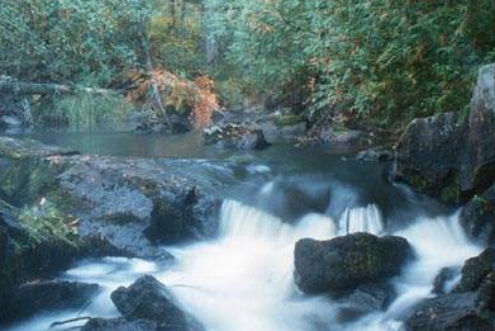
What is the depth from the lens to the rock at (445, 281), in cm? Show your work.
Edge pixels: (456, 266), (433, 294)
True size across the line of sight ≈ 36.5 cm
Apparent size = √((456 − 433)² + (294 − 266)²) = 36 px
Focal length ≈ 550 px
Distance from the camera = focal length × true size / apparent size = 550 × 36.5 / 36 = 557.6 cm
